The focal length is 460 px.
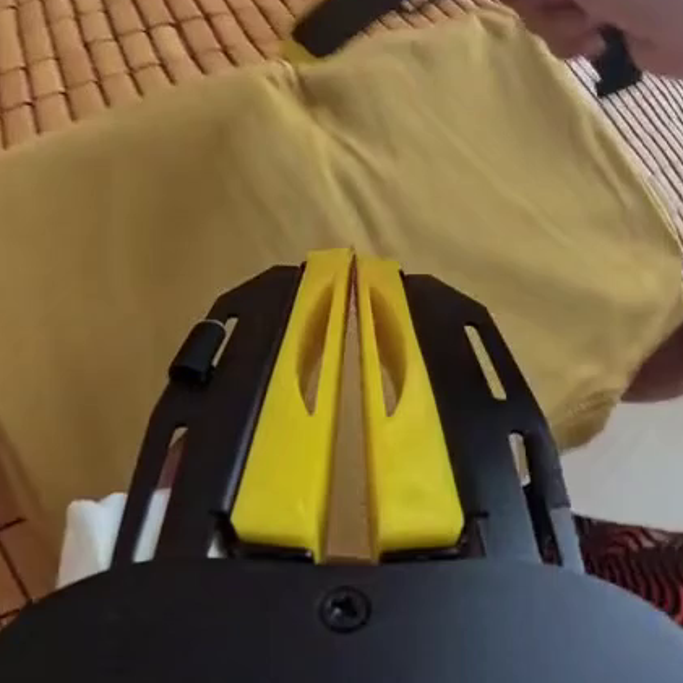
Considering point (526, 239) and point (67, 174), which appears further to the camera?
point (526, 239)

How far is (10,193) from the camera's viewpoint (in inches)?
8.06

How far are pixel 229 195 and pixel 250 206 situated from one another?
0.013 m

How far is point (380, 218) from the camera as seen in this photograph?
9.92 inches

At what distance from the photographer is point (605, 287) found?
277 mm

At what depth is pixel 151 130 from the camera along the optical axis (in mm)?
227

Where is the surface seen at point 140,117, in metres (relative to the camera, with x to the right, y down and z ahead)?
(-0.118, -0.123, 0.226)

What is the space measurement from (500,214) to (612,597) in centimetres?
25.7

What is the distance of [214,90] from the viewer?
239 millimetres

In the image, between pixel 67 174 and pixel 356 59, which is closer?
pixel 67 174

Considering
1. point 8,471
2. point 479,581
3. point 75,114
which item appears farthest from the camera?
point 75,114

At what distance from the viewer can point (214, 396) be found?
0.082 metres

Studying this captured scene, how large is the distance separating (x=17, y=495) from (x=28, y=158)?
17.8 centimetres

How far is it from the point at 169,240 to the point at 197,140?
6.2 centimetres

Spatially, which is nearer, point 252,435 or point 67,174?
point 252,435

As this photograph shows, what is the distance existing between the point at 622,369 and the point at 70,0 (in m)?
0.483

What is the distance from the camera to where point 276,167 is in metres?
0.243

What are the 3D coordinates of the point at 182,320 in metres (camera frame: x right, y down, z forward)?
(-0.078, -0.009, 0.217)

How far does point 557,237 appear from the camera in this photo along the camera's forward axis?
277 millimetres

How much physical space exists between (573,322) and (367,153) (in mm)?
167

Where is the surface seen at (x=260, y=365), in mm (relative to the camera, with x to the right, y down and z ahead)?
(-16, 5, 88)

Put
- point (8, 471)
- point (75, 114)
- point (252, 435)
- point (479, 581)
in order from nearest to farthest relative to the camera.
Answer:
point (479, 581) < point (252, 435) < point (8, 471) < point (75, 114)

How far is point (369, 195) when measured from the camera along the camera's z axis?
0.254 meters
